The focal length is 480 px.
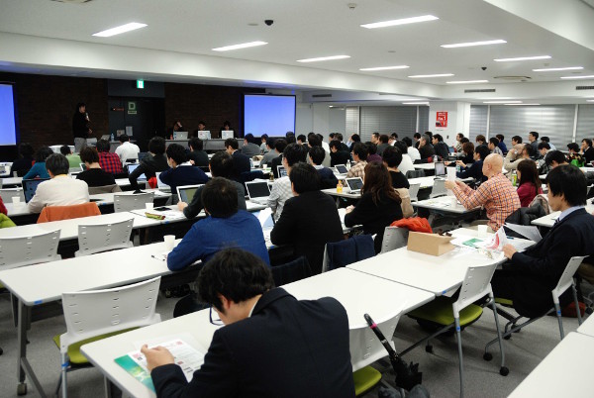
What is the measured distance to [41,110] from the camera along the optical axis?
1257cm

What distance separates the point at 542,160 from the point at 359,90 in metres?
5.44

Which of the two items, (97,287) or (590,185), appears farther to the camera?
(590,185)

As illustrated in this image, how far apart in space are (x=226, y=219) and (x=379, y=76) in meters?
12.2

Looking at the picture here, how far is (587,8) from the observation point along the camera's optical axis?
583cm

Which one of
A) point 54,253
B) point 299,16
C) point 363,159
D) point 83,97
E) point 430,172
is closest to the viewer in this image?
point 54,253

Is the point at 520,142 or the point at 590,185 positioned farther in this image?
the point at 520,142

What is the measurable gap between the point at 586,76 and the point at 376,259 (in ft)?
39.6

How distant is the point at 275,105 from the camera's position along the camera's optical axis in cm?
1700

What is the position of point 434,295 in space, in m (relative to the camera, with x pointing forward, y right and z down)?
(2.79, 0.80, 0.56)

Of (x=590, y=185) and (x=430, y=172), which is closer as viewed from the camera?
(x=590, y=185)

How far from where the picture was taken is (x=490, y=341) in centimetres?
391

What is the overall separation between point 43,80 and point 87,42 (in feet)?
15.7

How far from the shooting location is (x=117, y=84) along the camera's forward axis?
1370 centimetres

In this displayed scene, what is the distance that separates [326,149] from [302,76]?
243cm

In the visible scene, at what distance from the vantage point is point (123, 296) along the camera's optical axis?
99.7 inches

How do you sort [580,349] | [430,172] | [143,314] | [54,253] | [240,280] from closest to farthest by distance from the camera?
[240,280] → [580,349] → [143,314] → [54,253] → [430,172]

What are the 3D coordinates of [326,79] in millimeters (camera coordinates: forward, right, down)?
(12891, 787, -3214)

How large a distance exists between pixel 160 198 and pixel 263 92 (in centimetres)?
1132

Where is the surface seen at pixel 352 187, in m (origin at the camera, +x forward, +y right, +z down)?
(6.94, 0.81, -0.17)

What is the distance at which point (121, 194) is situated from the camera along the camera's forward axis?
5.49 meters

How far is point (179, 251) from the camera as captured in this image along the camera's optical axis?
2.95 metres

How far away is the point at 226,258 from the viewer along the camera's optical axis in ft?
5.47
